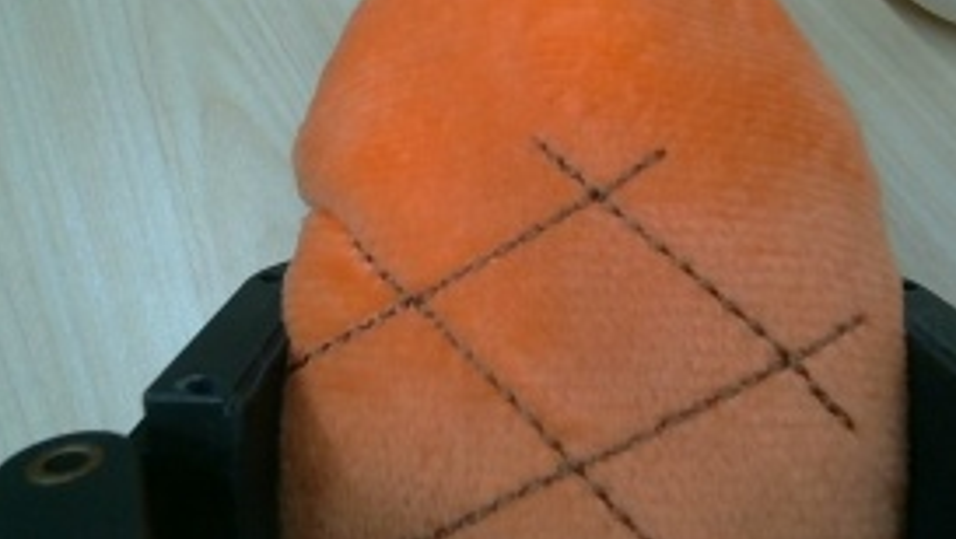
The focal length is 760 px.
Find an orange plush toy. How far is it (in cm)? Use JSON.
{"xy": [583, 337], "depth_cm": 6.9}
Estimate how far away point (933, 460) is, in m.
0.073
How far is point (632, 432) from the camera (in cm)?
6.7
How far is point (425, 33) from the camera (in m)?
0.079
